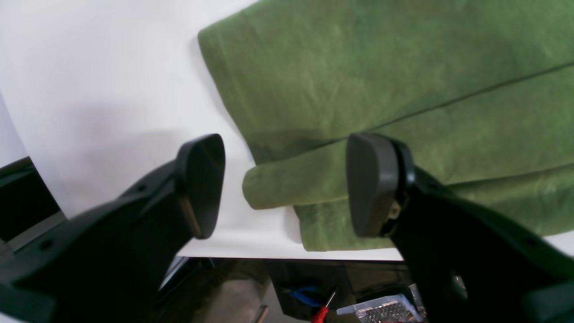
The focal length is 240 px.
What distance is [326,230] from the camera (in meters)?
0.195

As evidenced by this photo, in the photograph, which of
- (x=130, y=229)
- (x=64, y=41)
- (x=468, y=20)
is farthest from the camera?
(x=64, y=41)

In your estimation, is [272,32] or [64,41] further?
[64,41]

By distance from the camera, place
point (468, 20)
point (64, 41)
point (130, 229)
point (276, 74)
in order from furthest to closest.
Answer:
point (64, 41)
point (276, 74)
point (468, 20)
point (130, 229)

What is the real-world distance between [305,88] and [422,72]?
2.78 inches

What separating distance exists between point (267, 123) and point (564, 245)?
0.204m

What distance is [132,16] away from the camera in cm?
20.0

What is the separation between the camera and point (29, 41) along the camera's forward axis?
26.4 centimetres

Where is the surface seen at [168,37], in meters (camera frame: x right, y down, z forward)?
(-0.098, -0.101, 0.192)

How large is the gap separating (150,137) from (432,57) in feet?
0.806

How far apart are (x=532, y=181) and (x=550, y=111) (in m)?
0.042

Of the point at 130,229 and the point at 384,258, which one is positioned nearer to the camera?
the point at 130,229

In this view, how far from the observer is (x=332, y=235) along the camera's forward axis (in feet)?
0.635

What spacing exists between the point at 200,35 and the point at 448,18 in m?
0.159

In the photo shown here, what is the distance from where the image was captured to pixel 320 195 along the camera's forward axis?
17.9cm

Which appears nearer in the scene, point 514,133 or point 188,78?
point 514,133

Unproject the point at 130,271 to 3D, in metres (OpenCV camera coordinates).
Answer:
(-0.044, 0.029, 0.066)

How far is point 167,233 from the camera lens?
78 mm

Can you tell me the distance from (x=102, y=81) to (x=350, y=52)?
24.5 cm

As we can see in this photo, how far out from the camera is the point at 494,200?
0.489 ft

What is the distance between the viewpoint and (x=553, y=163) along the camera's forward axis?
0.423ft

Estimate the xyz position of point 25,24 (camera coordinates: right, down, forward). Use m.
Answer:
(-0.291, -0.152, 0.257)

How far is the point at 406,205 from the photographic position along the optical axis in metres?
0.078
